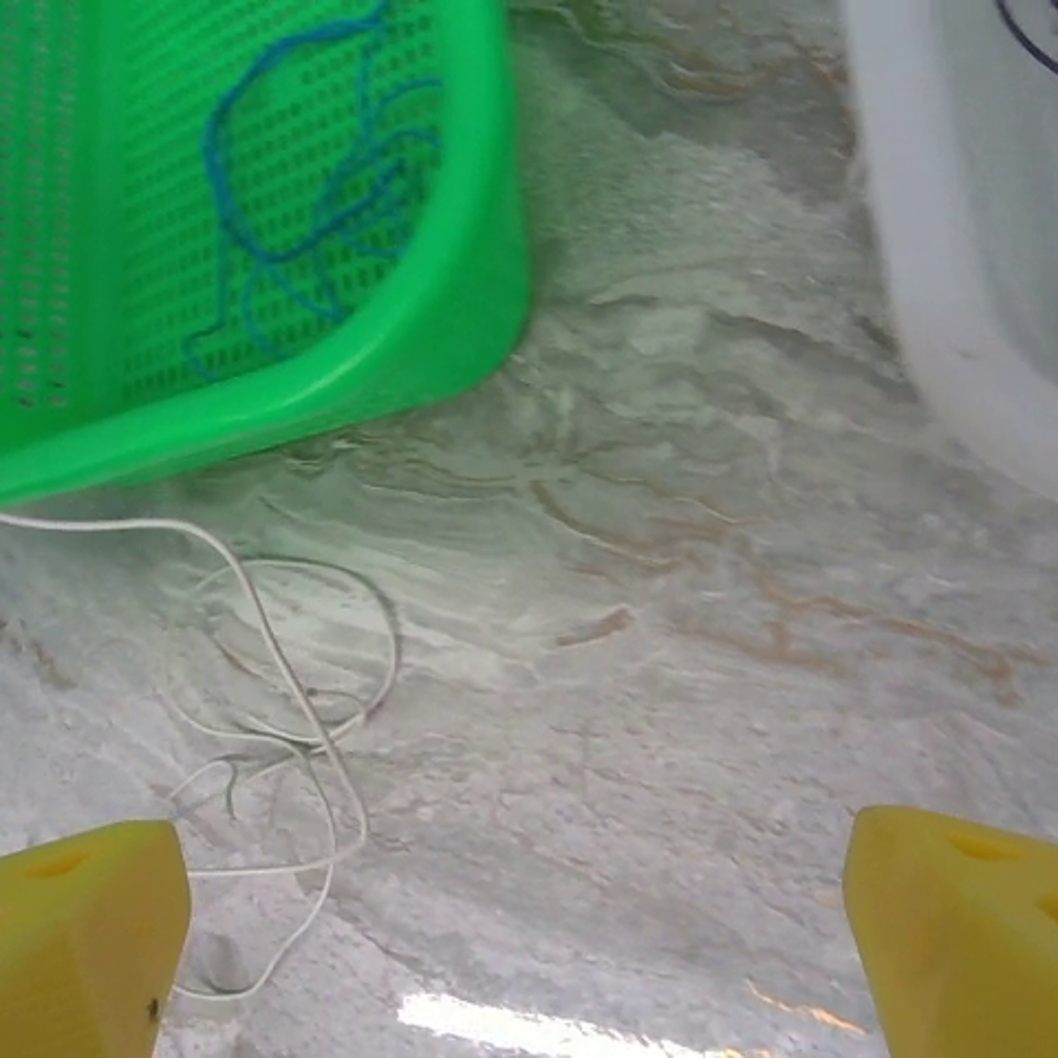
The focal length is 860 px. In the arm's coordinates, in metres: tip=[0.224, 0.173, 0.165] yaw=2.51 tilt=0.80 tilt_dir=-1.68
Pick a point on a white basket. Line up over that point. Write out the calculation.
White basket: pixel (1039, 232)
Going straight down, the gripper lands at: (775, 780)
Offset right in the picture ≈ 0.076 m
Offset up in the picture ≈ 0.131 m
Picture right, in the arm's axes = (cos(yaw), sin(yaw)) = (cos(2.51), sin(2.51)) = (-0.807, 0.590)
Picture up, in the arm's axes = (-sin(yaw), cos(yaw)) = (-0.590, -0.807)
Move = offset right * picture right + offset up * picture up = 0.076 * (-0.807, 0.590) + 0.131 * (-0.590, -0.807) = (-0.139, -0.061) m
New position = tip + move = (0.224, 0.173) + (-0.139, -0.061) = (0.085, 0.112) m
Length of the move = sqrt((-0.139)^2 + (-0.061)^2) = 0.152 m
Lined up before the move (within 0.02 m)? 0.152 >= 0.02, so no
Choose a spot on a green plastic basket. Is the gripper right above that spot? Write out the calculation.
Green plastic basket: pixel (14, 236)
Going straight down, the gripper lands at: (775, 780)
Offset right in the picture ≈ -0.269 m
Offset up in the picture ≈ 0.210 m
Picture right, in the arm's axes = (cos(yaw), sin(yaw)) = (cos(2.51), sin(2.51)) = (-0.807, 0.590)
Picture up, in the arm's axes = (-sin(yaw), cos(yaw)) = (-0.590, -0.807)
Move = offset right * picture right + offset up * picture up = -0.269 * (-0.807, 0.590) + 0.210 * (-0.590, -0.807) = (0.093, -0.328) m
New position = tip + move = (0.224, 0.173) + (0.093, -0.328) = (0.317, -0.155) m
Length of the move = sqrt(0.093^2 + (-0.328)^2) = 0.341 m
Lined up (within 0.02 m)? 0.341 >= 0.02, so no
